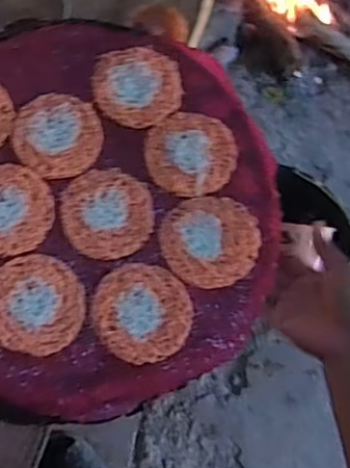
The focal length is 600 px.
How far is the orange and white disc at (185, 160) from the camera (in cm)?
55.2
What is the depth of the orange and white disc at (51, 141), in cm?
55.5
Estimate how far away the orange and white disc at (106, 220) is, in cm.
53.4
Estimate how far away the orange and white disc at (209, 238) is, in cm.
52.2
